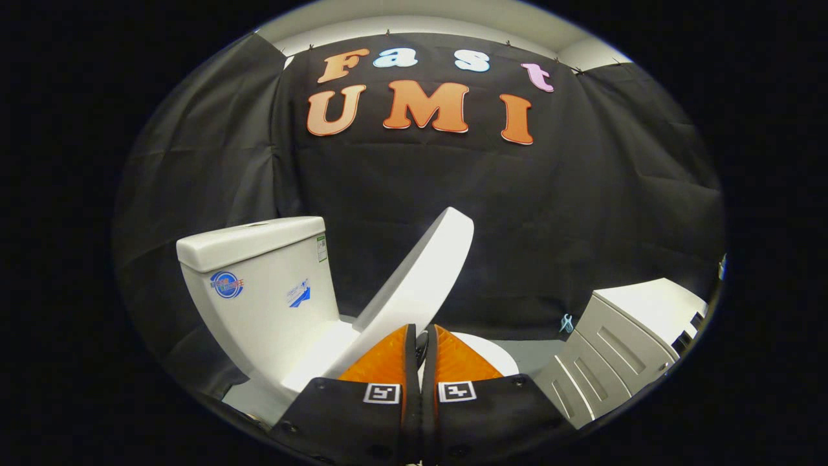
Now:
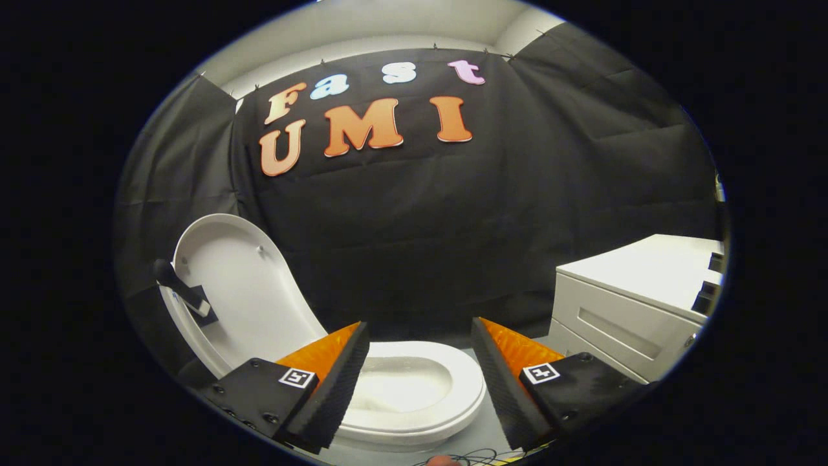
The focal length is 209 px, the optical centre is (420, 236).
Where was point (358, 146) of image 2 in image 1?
[421, 124]
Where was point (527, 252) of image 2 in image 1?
[551, 262]
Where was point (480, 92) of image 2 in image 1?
[547, 99]
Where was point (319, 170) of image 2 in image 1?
[372, 139]
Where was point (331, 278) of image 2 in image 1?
[358, 252]
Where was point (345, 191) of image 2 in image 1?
[396, 167]
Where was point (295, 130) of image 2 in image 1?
[353, 94]
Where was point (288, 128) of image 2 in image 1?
[345, 91]
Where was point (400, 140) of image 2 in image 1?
[465, 128]
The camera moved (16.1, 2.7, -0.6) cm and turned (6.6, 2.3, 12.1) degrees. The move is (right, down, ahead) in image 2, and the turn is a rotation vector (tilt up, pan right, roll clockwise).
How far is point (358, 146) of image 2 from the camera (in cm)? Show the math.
Match in image 1: (421, 124)
Lens distortion: too large to triangulate
Depth ≈ 95.2 cm
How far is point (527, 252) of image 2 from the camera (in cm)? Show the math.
Match in image 1: (551, 262)
Lens distortion: too large to triangulate
Depth ≈ 107.7 cm
